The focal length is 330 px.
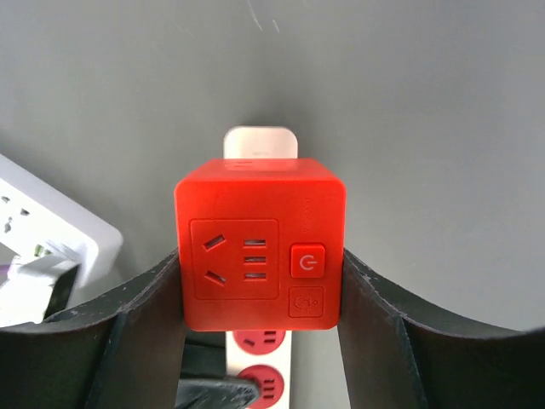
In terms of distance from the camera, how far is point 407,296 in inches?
3.63

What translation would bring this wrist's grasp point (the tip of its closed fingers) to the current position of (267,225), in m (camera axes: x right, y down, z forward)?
(0.002, -0.014, -0.038)

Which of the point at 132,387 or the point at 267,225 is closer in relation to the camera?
the point at 132,387

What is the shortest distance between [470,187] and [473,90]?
62 millimetres

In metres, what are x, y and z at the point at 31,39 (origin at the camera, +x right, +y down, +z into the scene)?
(-0.193, -0.134, 0.264)

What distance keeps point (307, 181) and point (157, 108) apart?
0.188 metres

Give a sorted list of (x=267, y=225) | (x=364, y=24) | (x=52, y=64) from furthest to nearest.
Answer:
(x=52, y=64), (x=364, y=24), (x=267, y=225)

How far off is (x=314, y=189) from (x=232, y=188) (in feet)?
0.087

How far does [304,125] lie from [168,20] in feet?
0.413

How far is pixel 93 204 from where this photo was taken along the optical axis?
0.917 ft

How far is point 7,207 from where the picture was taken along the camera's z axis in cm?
25.8

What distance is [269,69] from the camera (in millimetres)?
233

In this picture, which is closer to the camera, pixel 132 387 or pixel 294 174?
pixel 132 387

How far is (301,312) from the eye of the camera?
0.386 ft

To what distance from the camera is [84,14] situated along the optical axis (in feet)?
0.827

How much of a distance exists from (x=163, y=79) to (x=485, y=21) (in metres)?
0.219

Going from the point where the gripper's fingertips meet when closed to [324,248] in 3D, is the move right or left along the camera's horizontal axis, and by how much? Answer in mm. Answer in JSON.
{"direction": "right", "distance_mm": 21}

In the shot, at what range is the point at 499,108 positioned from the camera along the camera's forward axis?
21.0 cm

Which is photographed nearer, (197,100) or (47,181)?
(197,100)

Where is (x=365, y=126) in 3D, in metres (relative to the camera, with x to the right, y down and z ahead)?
(0.064, -0.055, 0.227)

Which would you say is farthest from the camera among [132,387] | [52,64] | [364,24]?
[52,64]

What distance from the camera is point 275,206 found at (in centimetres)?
10.9

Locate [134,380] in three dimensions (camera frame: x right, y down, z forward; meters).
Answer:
(-0.033, 0.041, 0.079)

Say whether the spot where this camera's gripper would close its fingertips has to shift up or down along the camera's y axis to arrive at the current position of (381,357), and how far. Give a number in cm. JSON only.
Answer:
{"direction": "down", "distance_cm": 1.7}

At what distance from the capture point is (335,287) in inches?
4.61

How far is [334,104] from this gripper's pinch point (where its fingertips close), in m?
0.129

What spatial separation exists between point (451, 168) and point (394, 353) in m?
0.184
